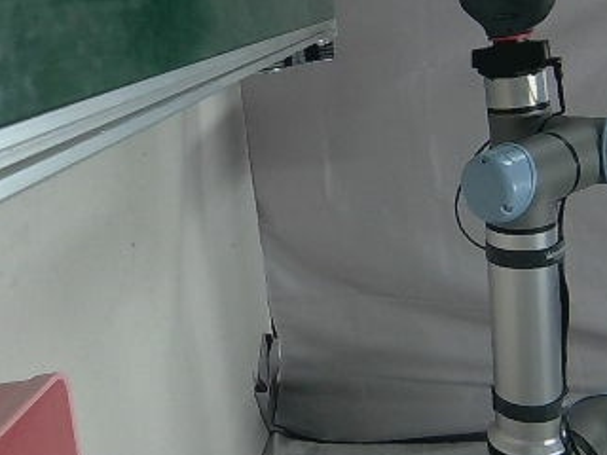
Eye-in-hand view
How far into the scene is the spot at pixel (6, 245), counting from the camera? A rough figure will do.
629 mm
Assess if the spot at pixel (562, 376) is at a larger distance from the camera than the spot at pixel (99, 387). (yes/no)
yes
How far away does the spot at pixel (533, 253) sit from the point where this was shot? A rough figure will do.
949 mm
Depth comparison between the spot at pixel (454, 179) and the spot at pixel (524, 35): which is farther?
the spot at pixel (454, 179)
